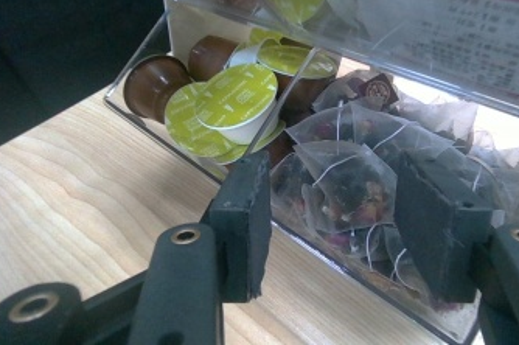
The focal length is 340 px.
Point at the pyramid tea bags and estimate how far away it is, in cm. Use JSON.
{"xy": [350, 177], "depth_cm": 17.4}
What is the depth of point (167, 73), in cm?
24.1
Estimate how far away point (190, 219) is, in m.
0.256
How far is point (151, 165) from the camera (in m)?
0.298
